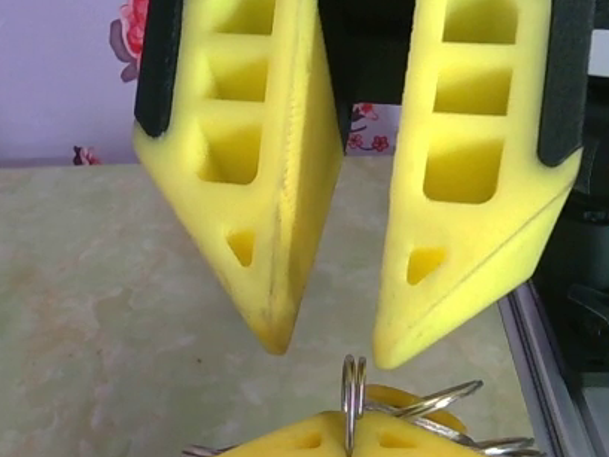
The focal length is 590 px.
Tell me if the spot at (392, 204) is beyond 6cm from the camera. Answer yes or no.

yes

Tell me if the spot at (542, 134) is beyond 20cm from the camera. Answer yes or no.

no

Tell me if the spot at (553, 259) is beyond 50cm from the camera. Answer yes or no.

no

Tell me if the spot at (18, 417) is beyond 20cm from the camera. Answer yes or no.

yes

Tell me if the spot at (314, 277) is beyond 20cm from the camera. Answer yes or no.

yes

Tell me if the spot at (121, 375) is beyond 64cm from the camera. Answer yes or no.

no

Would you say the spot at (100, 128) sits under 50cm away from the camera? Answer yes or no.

no

